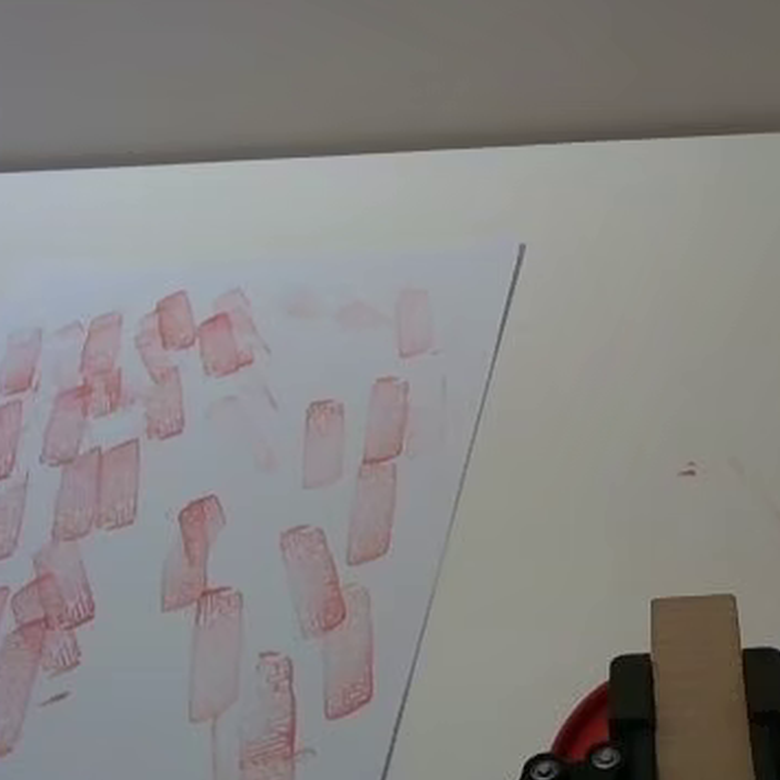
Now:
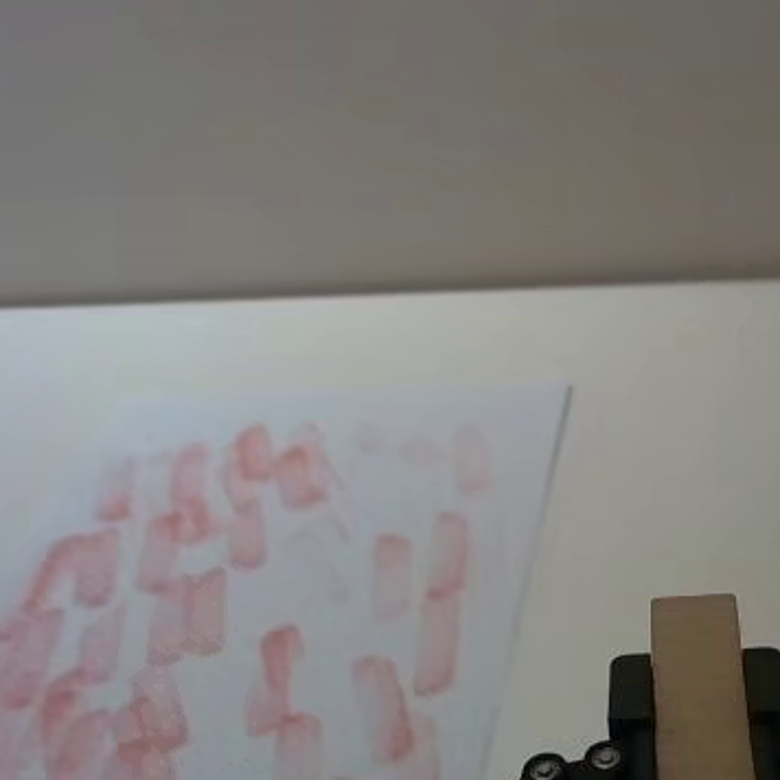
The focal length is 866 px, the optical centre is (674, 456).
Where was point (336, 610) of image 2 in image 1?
[262, 479]
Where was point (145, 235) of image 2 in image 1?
[47, 89]
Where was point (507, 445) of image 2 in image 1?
[452, 307]
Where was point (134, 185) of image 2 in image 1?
[26, 26]
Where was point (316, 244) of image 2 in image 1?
[241, 99]
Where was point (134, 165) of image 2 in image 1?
[23, 1]
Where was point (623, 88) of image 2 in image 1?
out of view
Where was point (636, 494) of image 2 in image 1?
[593, 353]
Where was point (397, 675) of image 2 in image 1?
[329, 545]
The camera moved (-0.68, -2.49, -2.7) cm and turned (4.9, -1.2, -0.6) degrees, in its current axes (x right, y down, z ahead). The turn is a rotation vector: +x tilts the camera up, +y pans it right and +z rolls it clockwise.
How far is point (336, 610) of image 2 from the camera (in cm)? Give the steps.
Same point in image 1: (262, 479)
Lens distortion: small
Corrected for the turn = (262, 479) rotated by (-4.9, 1.2, 0.6) degrees = (281, 549)
Shift in y = 549 - 610 = -61 px
Pixels from centre = 549 - 456 = 93 px
Depth = (focal length × move down - pixels from centre × move ahead) / shift = (866 × (-2.49) - 93 × (-2.7)) / (-61) = (-2156.34 - (-251.1)) / (-61) = -1905.24 / (-61) = 31.2 cm
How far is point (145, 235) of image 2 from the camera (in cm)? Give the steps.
Same point in image 1: (47, 89)
Lens distortion: too large to triangulate
Depth ≈ 44.7 cm
